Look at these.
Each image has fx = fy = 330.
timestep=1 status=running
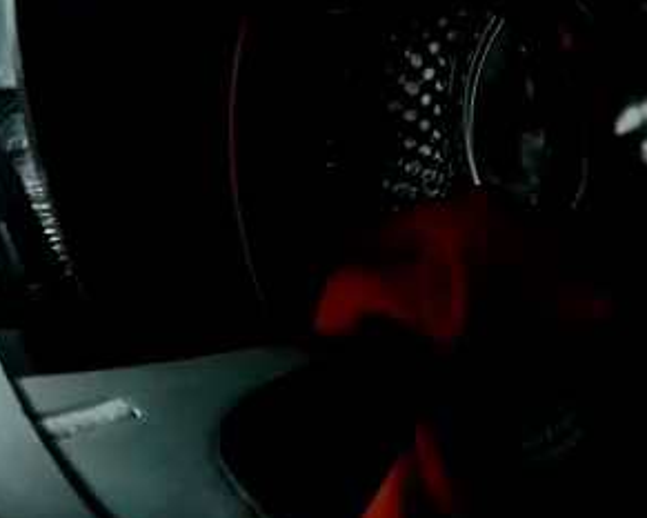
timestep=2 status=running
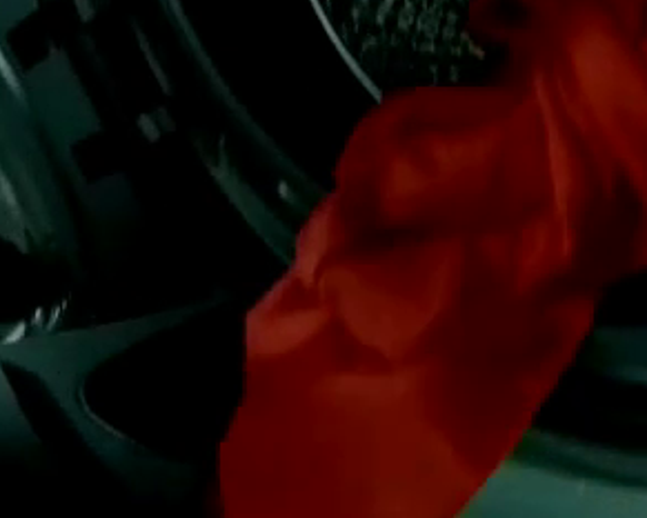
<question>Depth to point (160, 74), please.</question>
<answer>18.7 centimetres or so.</answer>
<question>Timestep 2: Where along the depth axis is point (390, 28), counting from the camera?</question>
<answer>The depth is 33.0 centimetres.</answer>
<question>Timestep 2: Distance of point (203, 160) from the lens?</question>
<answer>Maybe 23.8 centimetres.</answer>
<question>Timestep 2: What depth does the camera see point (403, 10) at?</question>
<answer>Close to 33.2 centimetres.</answer>
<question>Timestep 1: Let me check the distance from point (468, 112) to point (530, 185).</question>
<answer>Somewhere around 14.2 centimetres.</answer>
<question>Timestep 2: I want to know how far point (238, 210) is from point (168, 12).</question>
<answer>Around 14.3 centimetres.</answer>
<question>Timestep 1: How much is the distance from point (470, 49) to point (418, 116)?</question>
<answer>Around 12.2 centimetres, point to point.</answer>
